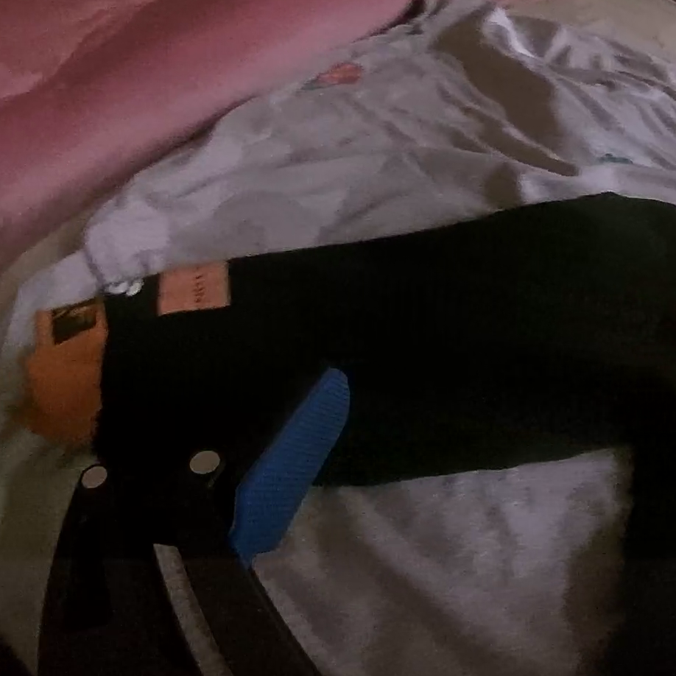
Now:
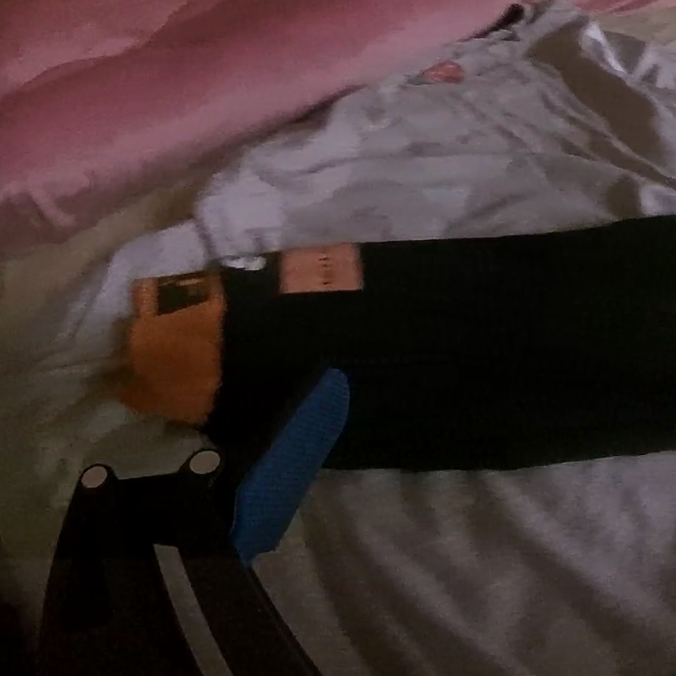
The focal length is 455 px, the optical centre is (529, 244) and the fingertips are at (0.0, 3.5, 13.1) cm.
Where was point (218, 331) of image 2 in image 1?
[100, 357]
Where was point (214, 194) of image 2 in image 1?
[102, 222]
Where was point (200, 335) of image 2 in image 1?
[86, 362]
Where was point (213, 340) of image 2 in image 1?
[96, 366]
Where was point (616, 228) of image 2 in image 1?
[494, 220]
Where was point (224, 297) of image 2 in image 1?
[106, 323]
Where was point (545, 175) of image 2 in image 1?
[421, 171]
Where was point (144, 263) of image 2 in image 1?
[43, 296]
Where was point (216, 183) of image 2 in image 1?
[105, 211]
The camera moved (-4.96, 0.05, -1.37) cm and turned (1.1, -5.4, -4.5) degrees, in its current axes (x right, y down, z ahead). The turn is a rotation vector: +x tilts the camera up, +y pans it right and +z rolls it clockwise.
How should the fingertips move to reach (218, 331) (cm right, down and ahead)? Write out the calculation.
Match in image 1: (100, 357)
Lens distortion: too large to triangulate
Depth by eye ≈ 16.7 cm
Right of the camera ≈ -14.1 cm
Down from the camera ≈ 3.9 cm
Offset = (right, down, depth) - fingertips = (-14.1, 3.9, 16.7) - (0.0, 3.5, 13.1) = (-14.1, 0.4, 3.6) cm
Between the fingers? no
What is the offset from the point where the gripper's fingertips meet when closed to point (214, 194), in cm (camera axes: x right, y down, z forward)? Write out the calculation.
Match in image 1: (102, 222)
Lens distortion: too large to triangulate
Depth by eye ≈ 20.6 cm
Right of the camera ≈ -17.4 cm
Down from the camera ≈ -2.7 cm
Offset = (right, down, depth) - fingertips = (-17.4, -2.7, 20.6) - (0.0, 3.5, 13.1) = (-17.4, -6.2, 7.5) cm
Between the fingers? no
